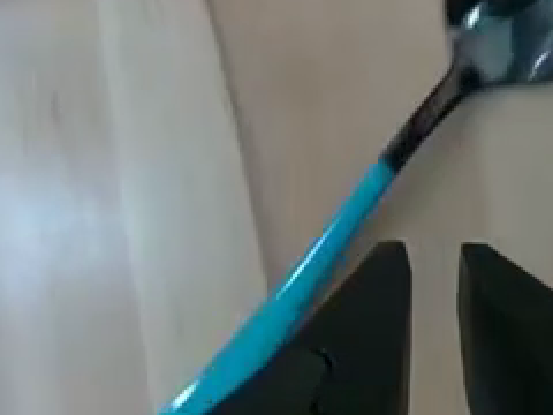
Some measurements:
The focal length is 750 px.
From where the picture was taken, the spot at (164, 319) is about 18 centimetres away.
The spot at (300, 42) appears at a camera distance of 15 centimetres.
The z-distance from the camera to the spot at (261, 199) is 16 centimetres.
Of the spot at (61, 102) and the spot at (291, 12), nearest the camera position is the spot at (291, 12).
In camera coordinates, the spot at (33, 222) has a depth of 20 centimetres.
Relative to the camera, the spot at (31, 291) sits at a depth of 20 centimetres.
